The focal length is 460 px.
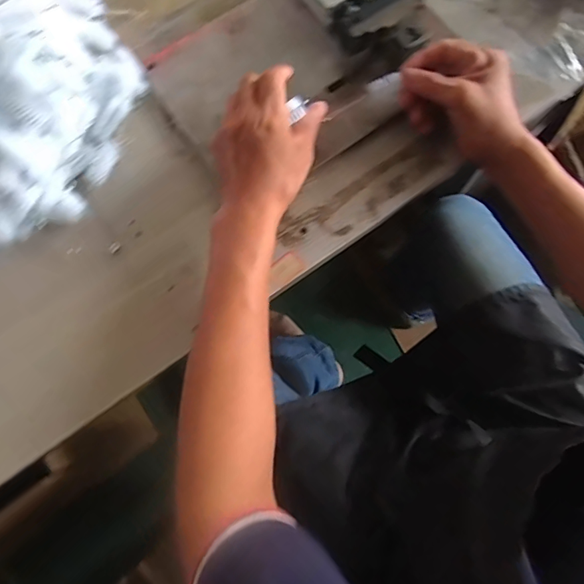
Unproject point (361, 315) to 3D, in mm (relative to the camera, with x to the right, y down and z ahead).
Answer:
(172, 55, 1142)

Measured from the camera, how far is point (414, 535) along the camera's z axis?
42.4 centimetres

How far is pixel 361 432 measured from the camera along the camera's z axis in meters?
0.599

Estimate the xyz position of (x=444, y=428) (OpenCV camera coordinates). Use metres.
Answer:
(0.173, 0.153, 0.540)

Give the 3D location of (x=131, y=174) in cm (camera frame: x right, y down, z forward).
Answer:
(-17.2, -12.7, 48.4)

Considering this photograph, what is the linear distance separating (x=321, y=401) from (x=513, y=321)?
0.857 ft

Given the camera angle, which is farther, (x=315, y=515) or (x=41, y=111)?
(x=315, y=515)

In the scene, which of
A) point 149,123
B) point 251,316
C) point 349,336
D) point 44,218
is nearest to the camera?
point 251,316

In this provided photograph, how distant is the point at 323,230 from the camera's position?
0.471m

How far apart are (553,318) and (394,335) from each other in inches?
22.74

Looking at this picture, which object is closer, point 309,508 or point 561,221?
point 561,221

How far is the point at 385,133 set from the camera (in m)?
0.476

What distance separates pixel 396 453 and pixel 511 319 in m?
0.205

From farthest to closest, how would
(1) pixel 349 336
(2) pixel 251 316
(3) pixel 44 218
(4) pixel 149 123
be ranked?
(1) pixel 349 336 > (4) pixel 149 123 > (3) pixel 44 218 > (2) pixel 251 316

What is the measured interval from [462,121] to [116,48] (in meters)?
0.389

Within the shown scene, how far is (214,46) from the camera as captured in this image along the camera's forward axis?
51.1 cm

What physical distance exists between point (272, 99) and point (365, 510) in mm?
431

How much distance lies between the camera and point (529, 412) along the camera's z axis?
543 millimetres

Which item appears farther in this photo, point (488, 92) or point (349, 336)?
point (349, 336)

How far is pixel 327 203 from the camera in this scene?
1.539ft

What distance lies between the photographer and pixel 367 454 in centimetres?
57.3

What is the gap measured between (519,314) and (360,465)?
0.259 metres

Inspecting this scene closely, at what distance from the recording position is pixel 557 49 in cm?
48.8
